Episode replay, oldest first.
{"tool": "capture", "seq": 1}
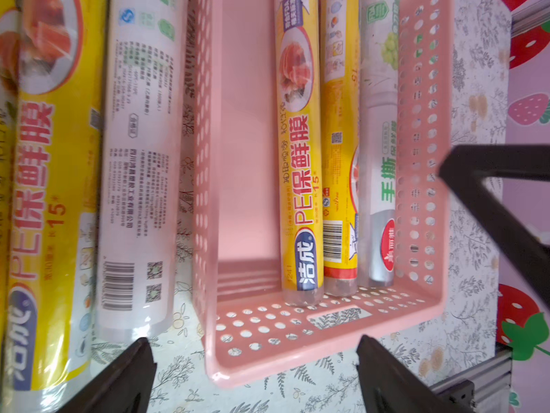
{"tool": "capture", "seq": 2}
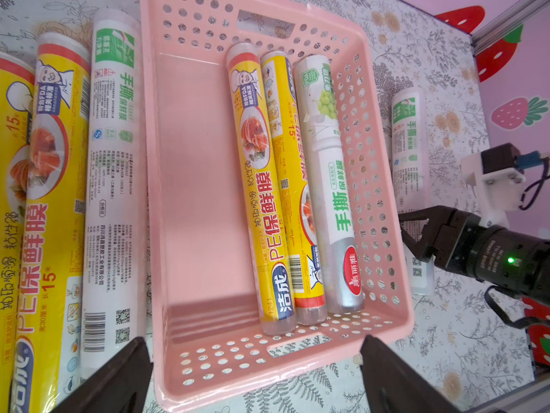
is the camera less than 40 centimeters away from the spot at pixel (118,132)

yep

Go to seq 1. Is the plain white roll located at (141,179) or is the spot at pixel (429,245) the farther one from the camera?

the spot at pixel (429,245)

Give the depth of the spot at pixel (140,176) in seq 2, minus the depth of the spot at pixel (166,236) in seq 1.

5.7 centimeters

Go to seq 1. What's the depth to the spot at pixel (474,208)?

around 11.3 centimeters

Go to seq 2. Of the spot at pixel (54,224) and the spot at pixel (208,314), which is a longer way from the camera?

the spot at pixel (208,314)

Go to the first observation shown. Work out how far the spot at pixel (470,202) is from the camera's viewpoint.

around 11.5 centimeters

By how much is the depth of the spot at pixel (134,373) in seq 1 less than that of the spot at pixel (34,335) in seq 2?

8.8 centimeters

